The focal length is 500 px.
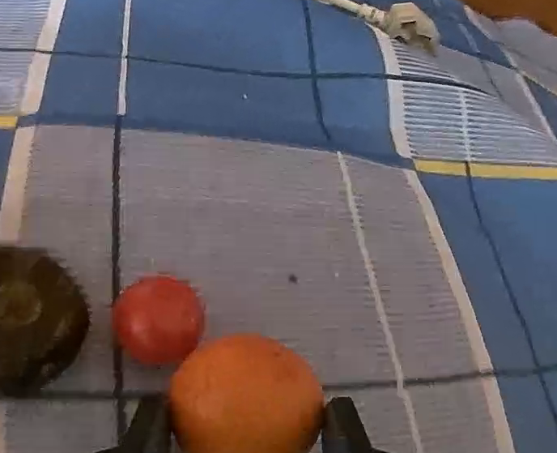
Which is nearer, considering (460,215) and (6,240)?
(6,240)

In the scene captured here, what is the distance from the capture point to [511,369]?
0.182 meters

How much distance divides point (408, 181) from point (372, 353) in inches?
3.67

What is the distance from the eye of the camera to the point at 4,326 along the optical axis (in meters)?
0.107

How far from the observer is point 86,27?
0.711ft

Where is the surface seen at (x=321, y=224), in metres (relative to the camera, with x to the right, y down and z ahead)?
(0.016, -0.001, 0.191)

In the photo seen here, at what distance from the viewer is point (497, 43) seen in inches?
15.28

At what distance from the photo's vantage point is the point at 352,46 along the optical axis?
0.242 m

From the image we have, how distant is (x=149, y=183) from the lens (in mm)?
174

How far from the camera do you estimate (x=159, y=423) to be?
9.5 centimetres

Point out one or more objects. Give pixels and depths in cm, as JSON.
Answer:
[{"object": "plug", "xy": [410, 26], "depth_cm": 29.2}, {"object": "blue checked bedspread", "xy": [329, 216], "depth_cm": 19.5}, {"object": "red round fruit", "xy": [159, 320], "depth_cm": 12.4}, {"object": "orange", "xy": [246, 408], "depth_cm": 9.8}, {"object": "dark brown ridged fruit", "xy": [10, 318], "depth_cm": 10.9}]

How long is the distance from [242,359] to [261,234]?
0.078 meters

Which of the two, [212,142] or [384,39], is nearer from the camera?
[212,142]

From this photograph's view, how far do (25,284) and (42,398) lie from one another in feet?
0.105

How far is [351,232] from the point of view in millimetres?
194

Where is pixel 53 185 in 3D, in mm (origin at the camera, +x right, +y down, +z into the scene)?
(-78, -15, 160)

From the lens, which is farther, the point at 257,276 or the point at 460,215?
the point at 460,215

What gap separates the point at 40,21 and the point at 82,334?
0.170 metres
